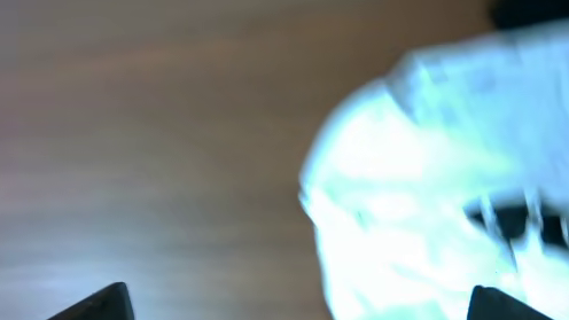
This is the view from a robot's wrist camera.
> What's nearer the camera in this picture, the surface at x=47, y=223 or the surface at x=125, y=56?
surface at x=47, y=223
> How far is the surface at x=478, y=301 from where the picture was taken (m)? Just the number.
0.087
> Determine whether the surface at x=186, y=314 or the surface at x=205, y=51 is closer to the camera.
surface at x=186, y=314
